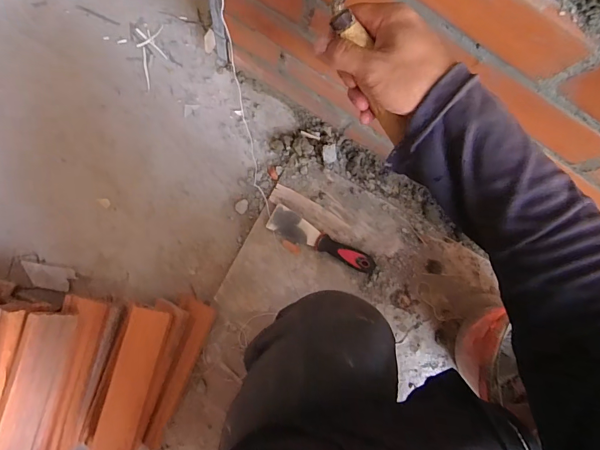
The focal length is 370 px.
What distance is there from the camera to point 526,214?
26.9 centimetres

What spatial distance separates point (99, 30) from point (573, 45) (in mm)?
691

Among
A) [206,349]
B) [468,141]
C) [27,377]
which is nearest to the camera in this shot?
[468,141]

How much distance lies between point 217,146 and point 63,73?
0.28 meters

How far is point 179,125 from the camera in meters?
0.66

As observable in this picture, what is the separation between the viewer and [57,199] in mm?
622

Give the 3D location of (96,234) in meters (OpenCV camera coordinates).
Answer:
(-0.337, 0.016, 0.625)

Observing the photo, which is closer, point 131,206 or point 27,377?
point 27,377

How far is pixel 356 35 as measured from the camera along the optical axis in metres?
0.29

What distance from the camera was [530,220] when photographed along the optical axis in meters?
0.27

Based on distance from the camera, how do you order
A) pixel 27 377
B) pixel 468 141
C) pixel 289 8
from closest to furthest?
pixel 468 141
pixel 289 8
pixel 27 377

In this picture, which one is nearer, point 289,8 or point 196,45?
point 289,8

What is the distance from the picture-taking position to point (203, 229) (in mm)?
647

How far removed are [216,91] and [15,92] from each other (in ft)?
1.08

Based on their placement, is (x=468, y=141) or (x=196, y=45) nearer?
(x=468, y=141)

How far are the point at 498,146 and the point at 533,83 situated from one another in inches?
5.41

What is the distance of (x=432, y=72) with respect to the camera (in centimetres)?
26.6

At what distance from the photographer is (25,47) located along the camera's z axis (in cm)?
63.9

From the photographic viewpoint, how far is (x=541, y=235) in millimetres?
269

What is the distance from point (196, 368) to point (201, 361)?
0.045 ft

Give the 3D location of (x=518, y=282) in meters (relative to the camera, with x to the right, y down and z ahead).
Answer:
(0.170, 0.045, 0.289)

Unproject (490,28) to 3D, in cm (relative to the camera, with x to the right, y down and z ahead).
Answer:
(16.2, -16.8, 31.7)

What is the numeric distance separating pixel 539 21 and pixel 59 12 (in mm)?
721
